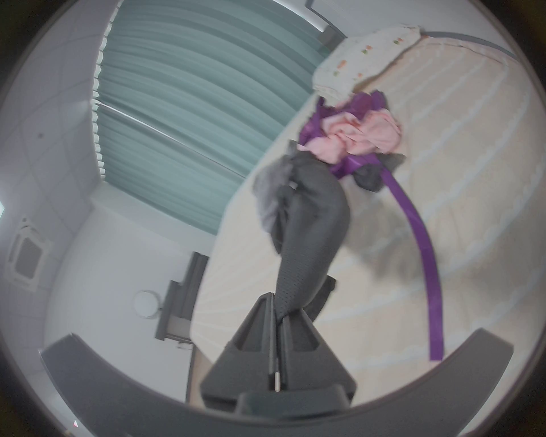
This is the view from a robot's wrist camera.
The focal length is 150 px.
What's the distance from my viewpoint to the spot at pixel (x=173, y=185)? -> 1963 millimetres.
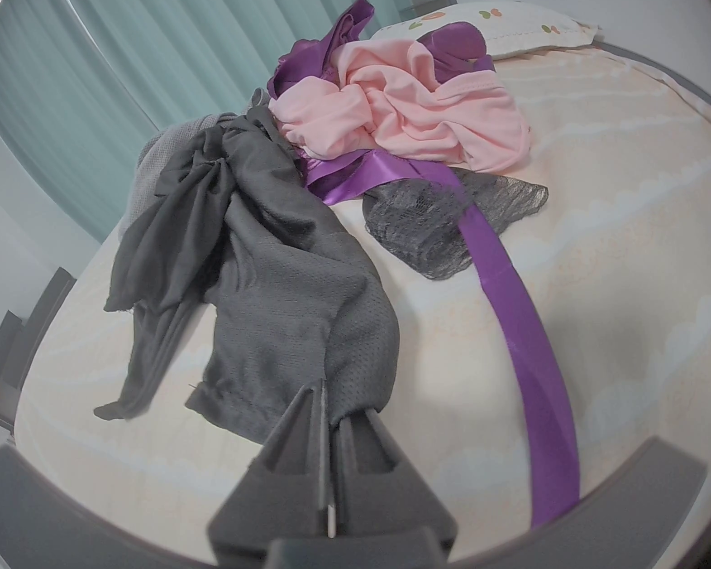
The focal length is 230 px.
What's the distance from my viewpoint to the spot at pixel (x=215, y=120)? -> 212 millimetres.
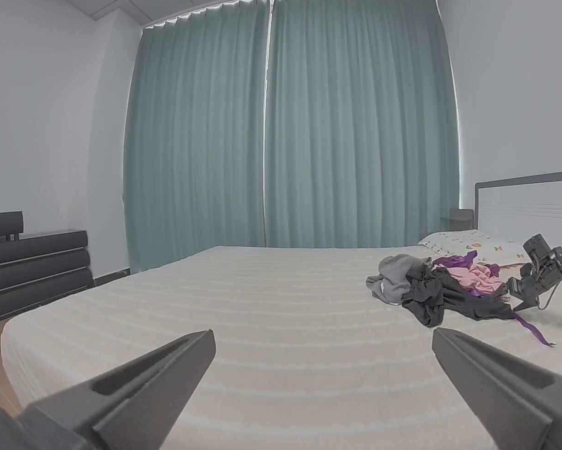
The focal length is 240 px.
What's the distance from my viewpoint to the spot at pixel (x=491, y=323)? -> 429 millimetres.
